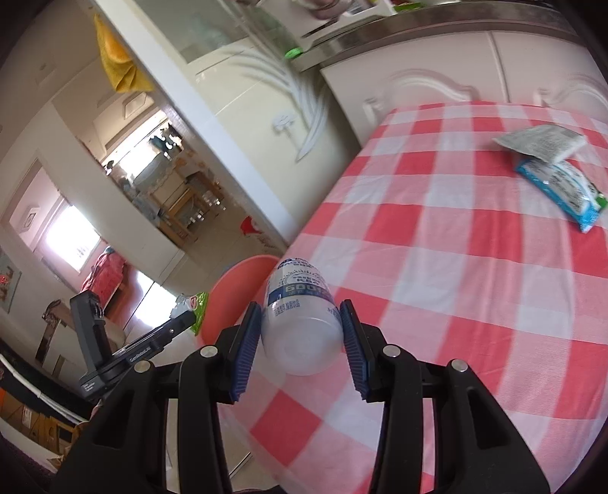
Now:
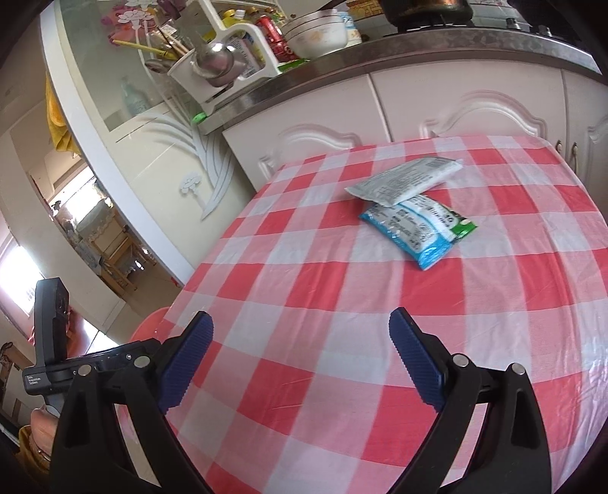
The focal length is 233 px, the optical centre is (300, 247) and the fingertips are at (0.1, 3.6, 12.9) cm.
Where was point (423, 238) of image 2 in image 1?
[581, 202]
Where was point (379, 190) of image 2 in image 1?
[531, 146]
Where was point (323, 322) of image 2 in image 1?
[514, 274]
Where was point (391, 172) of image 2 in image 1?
[531, 131]
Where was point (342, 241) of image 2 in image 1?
[506, 191]
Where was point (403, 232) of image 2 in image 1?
[563, 193]
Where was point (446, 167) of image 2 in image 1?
[578, 139]
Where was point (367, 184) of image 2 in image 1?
[515, 138]
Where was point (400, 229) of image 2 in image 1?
[560, 189]
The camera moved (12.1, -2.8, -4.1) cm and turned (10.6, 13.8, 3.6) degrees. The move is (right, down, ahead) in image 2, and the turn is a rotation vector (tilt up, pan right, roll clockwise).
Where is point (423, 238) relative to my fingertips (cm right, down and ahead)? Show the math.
Same point in image 1: (581, 202)
Lens distortion: too large to triangulate
Depth by eye ≈ 19.6 cm
Right of the camera ≈ 11.4 cm
Down from the camera ≈ -0.9 cm
Offset = (right, down, depth) - fingertips = (11.4, -0.9, 19.6) - (0.1, 3.6, 12.9) = (11.3, -4.5, 6.7) cm
Between the fingers? no
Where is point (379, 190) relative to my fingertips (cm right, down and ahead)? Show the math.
Same point in image 1: (531, 146)
Lens distortion: too large to triangulate
Depth by eye ≈ 26.5 cm
Right of the camera ≈ 9.5 cm
Down from the camera ≈ -7.0 cm
Offset = (right, down, depth) - fingertips = (9.5, -7.0, 26.5) - (0.1, 3.6, 12.9) = (9.4, -10.6, 13.6) cm
Between the fingers? no
